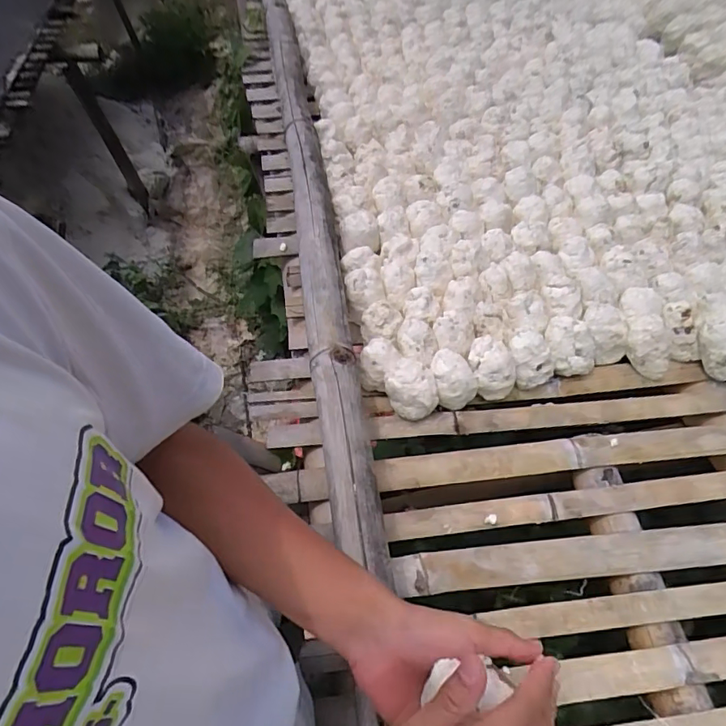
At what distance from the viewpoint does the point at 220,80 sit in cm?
229.8

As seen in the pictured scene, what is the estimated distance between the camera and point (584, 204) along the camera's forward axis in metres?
0.864

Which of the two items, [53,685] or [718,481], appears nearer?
[53,685]

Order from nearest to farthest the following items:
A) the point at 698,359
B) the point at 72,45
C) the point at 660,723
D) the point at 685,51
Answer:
the point at 660,723, the point at 698,359, the point at 685,51, the point at 72,45

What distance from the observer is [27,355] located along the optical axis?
0.720 ft

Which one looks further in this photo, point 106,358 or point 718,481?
point 718,481

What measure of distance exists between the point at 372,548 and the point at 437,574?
0.109m

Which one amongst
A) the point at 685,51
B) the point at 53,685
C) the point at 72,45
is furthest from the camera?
the point at 72,45

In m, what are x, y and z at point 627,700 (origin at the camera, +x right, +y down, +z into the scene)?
(0.267, 0.341, 0.513)

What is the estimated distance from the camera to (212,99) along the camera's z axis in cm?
236.0

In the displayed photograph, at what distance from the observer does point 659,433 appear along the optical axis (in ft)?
2.277

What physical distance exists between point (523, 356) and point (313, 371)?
294 mm

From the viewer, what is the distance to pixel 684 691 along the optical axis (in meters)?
0.521

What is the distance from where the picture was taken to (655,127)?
99.6 cm

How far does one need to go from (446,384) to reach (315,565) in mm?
355

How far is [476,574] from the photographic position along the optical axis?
577 mm

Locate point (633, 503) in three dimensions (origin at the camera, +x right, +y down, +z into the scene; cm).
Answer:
(33.8, 17.6, 63.5)

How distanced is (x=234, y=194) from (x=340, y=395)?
1703 mm

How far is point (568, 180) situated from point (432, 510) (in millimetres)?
651

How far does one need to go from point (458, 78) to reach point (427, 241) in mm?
497

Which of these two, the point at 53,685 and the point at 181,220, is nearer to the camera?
the point at 53,685

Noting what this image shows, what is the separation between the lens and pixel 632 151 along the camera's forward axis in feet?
3.145

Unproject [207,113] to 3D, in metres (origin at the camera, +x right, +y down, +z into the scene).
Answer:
(-0.721, -1.152, 2.349)
